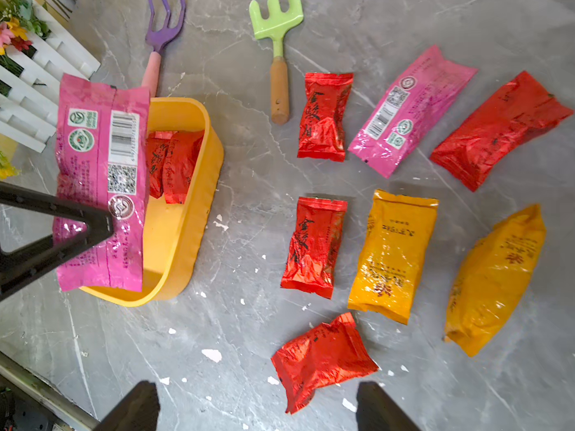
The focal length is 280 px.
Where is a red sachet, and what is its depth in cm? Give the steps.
Pixel: (522, 111)
Endpoints: (479, 107), (513, 149)
Apparent size = √((513 − 479)² + (149 − 107)²) = 54 px
Actual size ≈ 4.9 cm
Distance = focal length × actual size / apparent size = 280 × 4.9 / 54 = 25.4 cm
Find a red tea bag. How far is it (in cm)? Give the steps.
Pixel: (313, 249)
Endpoints: (305, 291), (325, 199)
Apparent size = √((325 − 305)² + (291 − 199)²) = 94 px
Actual size ≈ 9.8 cm
Distance = focal length × actual size / apparent size = 280 × 9.8 / 94 = 29.2 cm
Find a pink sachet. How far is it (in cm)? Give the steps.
Pixel: (421, 96)
Endpoints: (387, 89), (433, 126)
Apparent size = √((433 − 387)² + (126 − 89)²) = 59 px
Actual size ≈ 6.0 cm
Distance = focal length × actual size / apparent size = 280 × 6.0 / 59 = 28.5 cm
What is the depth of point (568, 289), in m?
0.236
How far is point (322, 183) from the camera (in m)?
0.332
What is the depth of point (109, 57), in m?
0.536
